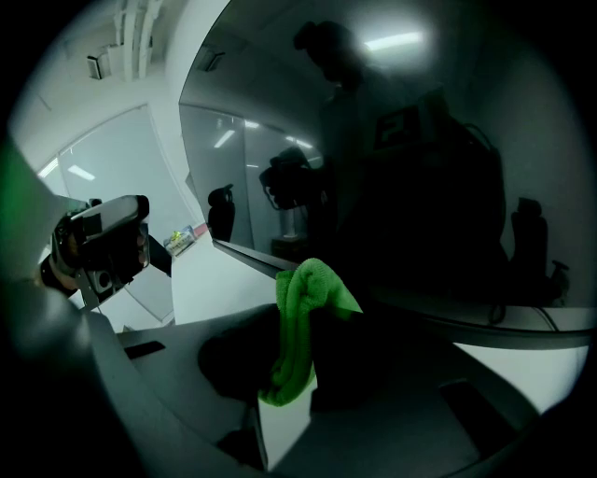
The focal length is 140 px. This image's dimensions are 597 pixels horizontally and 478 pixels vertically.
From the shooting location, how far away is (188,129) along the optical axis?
0.18m

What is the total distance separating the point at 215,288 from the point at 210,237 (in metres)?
0.53

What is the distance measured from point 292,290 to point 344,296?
0.129ft

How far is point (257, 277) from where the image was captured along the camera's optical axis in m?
0.34

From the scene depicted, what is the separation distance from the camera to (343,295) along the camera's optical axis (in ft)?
0.32

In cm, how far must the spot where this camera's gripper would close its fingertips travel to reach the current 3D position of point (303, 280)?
2.7

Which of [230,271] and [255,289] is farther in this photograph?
[230,271]

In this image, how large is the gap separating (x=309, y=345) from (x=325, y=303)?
33 millimetres

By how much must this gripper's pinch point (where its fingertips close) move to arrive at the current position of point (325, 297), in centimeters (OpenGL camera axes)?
(2.5, 1.2, 1.8)

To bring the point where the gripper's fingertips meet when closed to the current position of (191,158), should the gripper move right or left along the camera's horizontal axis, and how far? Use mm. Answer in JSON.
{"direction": "left", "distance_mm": 200}

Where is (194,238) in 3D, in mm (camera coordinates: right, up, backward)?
(-695, -20, -819)

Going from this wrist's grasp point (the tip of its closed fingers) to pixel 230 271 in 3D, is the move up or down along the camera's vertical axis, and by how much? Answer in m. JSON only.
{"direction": "down", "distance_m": 0.057}

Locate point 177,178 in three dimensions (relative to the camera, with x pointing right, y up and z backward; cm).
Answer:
(-134.6, 63.2, -122.5)

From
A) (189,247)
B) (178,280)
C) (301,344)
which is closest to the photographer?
(301,344)

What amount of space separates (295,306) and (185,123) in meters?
0.36

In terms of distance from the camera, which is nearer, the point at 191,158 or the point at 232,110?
the point at 232,110

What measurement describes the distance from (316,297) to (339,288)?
1.9 centimetres

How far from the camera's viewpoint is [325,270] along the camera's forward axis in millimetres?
94

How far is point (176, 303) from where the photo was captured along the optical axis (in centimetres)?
34.5

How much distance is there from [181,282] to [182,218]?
1.29 metres

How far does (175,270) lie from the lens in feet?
1.83

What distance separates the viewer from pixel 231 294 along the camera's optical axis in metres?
0.32

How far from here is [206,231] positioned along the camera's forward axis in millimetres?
922

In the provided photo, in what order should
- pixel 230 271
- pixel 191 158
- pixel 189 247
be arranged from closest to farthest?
pixel 191 158
pixel 230 271
pixel 189 247

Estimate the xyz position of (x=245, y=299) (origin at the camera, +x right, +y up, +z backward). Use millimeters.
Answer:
(-118, -143, -291)

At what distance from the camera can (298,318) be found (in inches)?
3.49

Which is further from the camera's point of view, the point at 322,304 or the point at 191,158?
the point at 191,158
